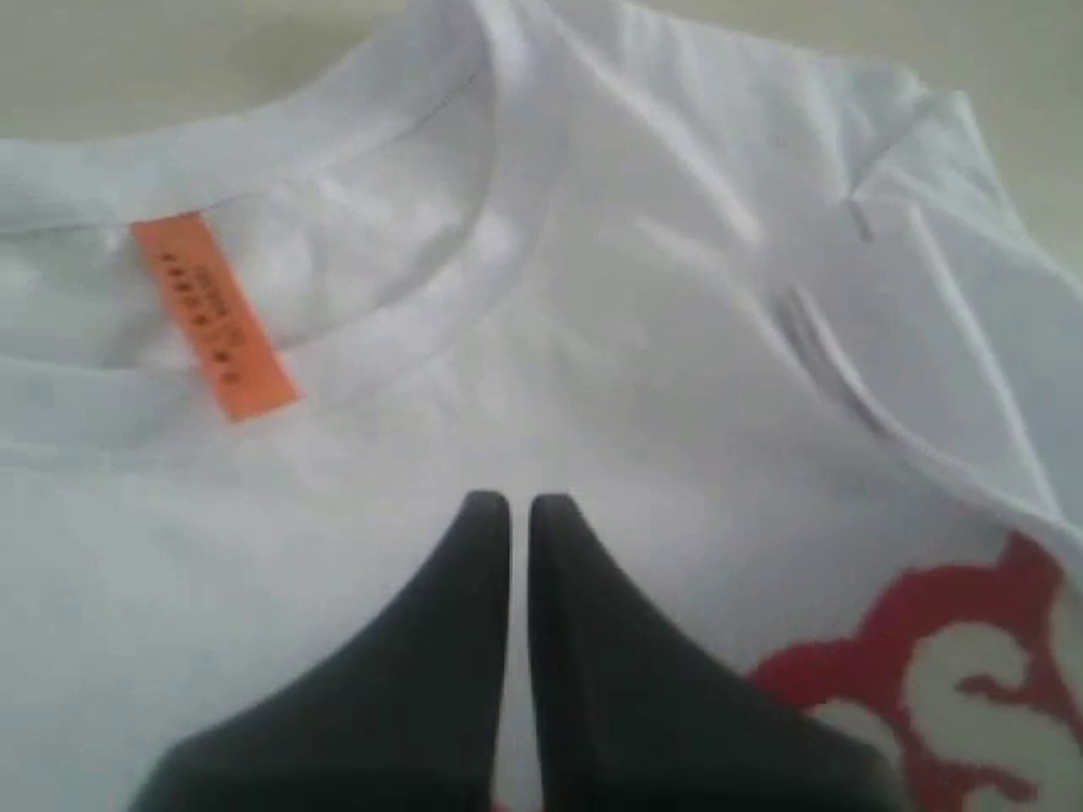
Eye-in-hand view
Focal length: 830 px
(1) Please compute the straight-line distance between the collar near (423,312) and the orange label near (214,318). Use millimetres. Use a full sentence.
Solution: Measured in 3D, the distance from the collar to the orange label is 44 mm.
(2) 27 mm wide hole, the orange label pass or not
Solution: Yes.
